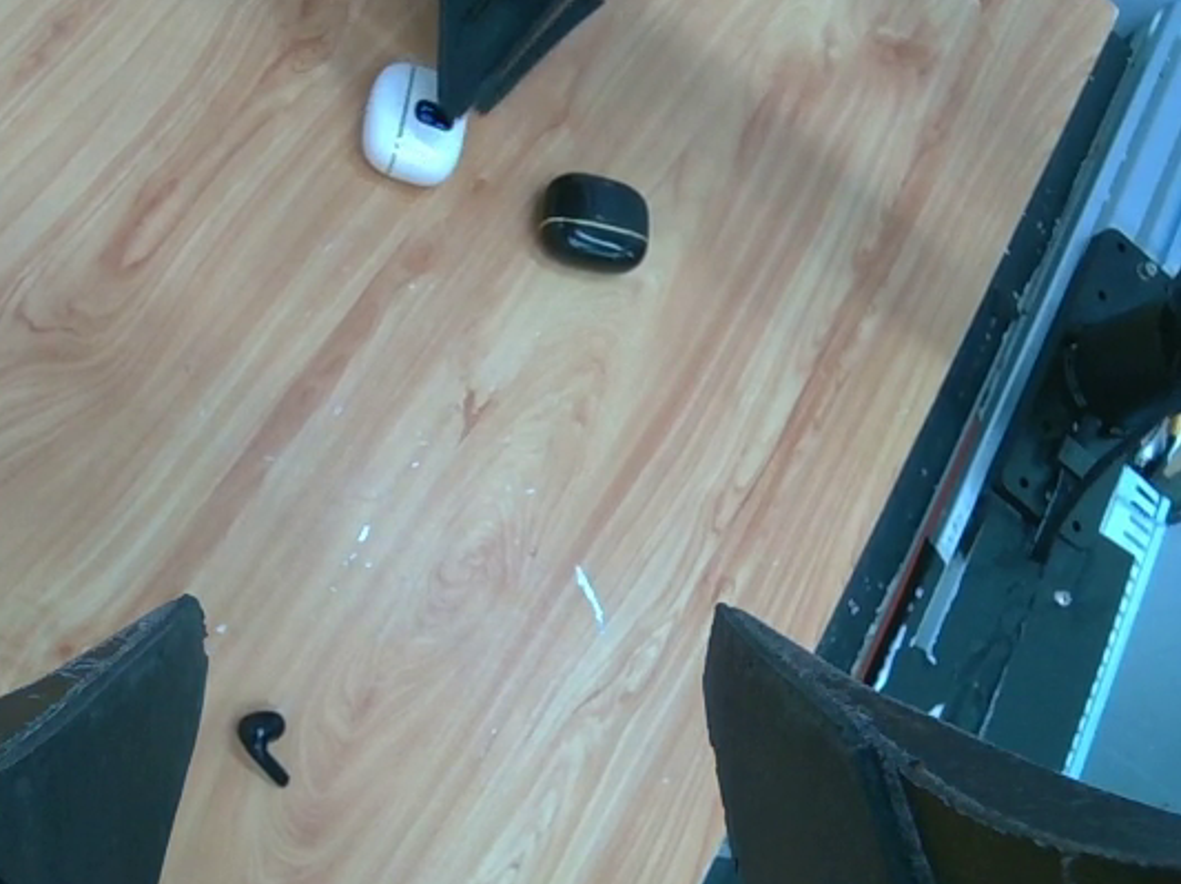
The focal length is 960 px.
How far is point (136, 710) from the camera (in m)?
0.114
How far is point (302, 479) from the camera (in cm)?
40.4
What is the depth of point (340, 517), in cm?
40.6
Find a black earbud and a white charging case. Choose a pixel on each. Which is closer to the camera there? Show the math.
Black earbud: at (260, 727), depth ≈ 37.2 cm
White charging case: at (408, 136), depth ≈ 42.3 cm
Depths: 37.2 < 42.3
Closer: black earbud
